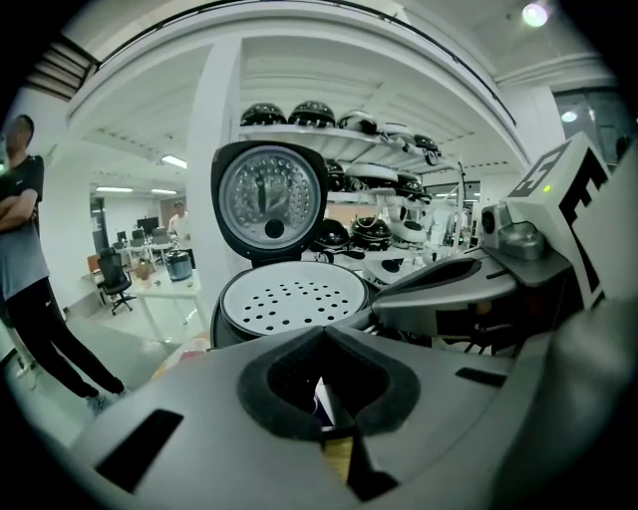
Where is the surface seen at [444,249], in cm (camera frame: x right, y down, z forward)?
(117.0, -3.6, 121.5)

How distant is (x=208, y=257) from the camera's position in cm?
73.9

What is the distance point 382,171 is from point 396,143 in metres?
0.237

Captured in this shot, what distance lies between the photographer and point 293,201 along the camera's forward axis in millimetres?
346

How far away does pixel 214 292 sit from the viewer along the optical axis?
798 mm

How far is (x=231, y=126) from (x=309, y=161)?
32.33 inches

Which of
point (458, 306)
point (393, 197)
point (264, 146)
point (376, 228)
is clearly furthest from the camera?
point (376, 228)

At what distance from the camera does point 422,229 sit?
117.8 cm

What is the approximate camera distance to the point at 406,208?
40.19 inches

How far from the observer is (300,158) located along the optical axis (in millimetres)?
303

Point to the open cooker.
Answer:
(289, 299)

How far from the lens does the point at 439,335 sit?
0.245 ft

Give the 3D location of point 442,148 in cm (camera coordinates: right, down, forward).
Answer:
(253.3, -221.1, 228.8)

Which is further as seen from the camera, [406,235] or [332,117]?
[406,235]

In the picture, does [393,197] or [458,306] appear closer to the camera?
[458,306]

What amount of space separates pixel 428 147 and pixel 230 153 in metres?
1.424

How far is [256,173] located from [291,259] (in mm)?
214

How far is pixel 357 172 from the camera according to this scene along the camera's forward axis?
3.153 ft
